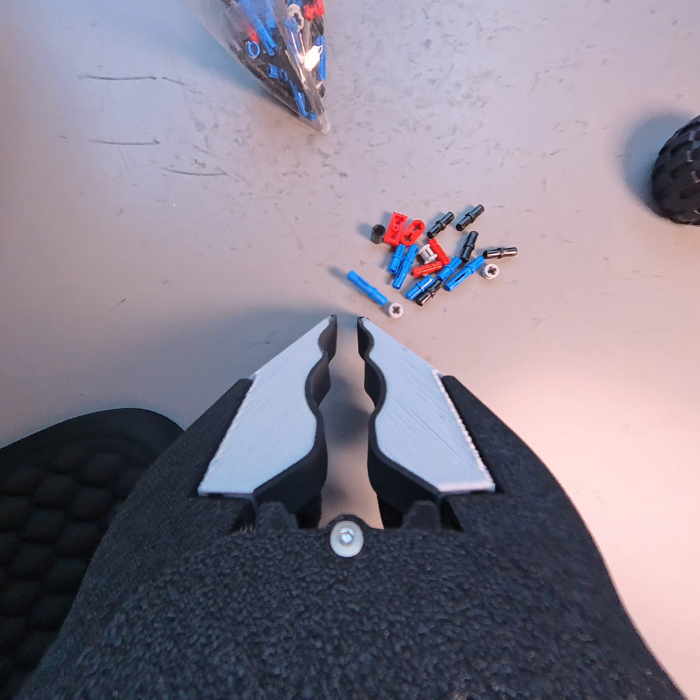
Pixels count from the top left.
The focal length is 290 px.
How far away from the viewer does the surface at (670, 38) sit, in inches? about 6.4 in
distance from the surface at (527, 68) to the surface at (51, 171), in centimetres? about 26.6 cm
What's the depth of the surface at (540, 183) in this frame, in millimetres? about 159 mm
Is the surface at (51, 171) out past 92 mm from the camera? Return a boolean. true
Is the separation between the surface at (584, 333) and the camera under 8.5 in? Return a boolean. true
